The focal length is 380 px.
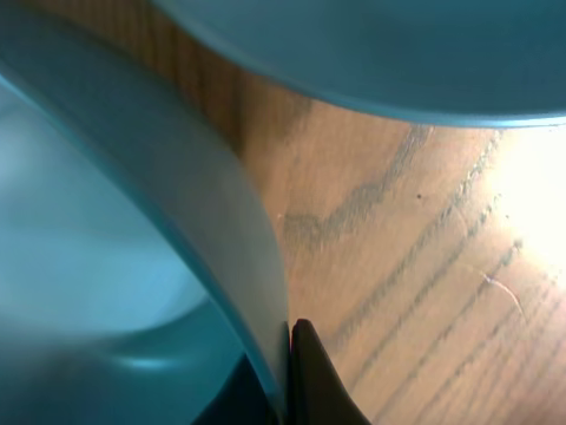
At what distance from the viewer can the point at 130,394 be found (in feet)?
0.48

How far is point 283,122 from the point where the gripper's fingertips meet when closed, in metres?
0.08

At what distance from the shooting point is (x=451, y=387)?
174 mm

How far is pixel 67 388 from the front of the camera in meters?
0.15

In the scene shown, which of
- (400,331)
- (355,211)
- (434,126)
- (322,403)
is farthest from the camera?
(400,331)

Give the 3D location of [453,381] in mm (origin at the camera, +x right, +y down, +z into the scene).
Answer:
(77, 76, 171)

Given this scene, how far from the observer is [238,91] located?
0.13 metres

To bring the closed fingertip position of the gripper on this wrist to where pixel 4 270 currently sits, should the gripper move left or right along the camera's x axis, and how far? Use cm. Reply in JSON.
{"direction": "left", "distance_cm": 10.8}

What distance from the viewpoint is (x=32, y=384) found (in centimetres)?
14.7

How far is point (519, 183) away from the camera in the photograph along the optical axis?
0.12 meters

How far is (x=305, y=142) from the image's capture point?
0.443 feet

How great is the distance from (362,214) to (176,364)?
0.09 metres

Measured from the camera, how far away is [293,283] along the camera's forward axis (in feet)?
0.55

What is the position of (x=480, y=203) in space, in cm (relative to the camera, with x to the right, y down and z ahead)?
(6.7, -0.3, 13.1)

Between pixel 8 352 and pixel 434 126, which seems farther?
pixel 8 352

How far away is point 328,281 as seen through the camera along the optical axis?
162 mm

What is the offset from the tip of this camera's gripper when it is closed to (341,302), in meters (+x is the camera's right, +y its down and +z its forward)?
(0.026, 0.004, 0.070)

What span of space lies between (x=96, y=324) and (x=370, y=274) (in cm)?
11.2

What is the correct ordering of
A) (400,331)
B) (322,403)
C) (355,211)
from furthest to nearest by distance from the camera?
(400,331) > (355,211) > (322,403)

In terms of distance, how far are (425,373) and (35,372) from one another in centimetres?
16.4

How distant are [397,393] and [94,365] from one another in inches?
5.38

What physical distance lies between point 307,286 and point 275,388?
0.10 meters

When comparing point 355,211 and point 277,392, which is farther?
point 355,211

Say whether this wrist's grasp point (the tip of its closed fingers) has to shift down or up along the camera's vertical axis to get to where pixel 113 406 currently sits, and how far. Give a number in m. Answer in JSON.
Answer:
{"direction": "down", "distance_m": 0.040}

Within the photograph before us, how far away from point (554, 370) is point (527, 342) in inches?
0.71

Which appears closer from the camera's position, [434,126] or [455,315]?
[434,126]

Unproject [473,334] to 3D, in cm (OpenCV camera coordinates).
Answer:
(7.8, 5.0, 15.7)
